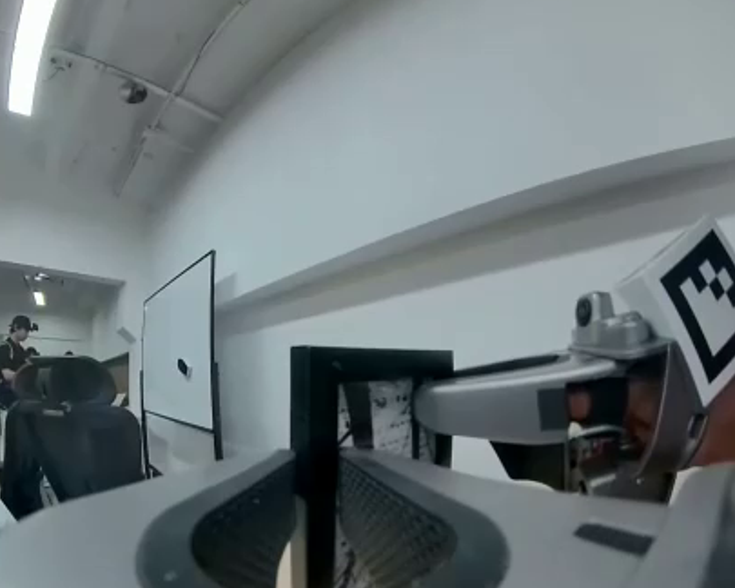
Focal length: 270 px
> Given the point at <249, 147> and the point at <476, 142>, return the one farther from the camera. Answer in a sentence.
In terms of distance to the camera, between the point at <249, 147> and the point at <476, 142> the larger belongs to the point at <249, 147>.
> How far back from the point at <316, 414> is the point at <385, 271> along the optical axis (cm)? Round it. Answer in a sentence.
The camera's distance to the point at <385, 271> is greater than its distance to the point at <316, 414> by 93 centimeters.
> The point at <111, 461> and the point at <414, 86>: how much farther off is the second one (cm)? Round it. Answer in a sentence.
The depth gap between the point at <111, 461> and the farther point at <414, 86> is 44 centimeters.
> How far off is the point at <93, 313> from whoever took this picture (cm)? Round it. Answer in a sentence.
By my estimate, the point at <93, 313> is 345 centimeters from the camera.
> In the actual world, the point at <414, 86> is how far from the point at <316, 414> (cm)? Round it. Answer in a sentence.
The point at <414, 86> and the point at <316, 414> sit about 119 centimeters from each other.
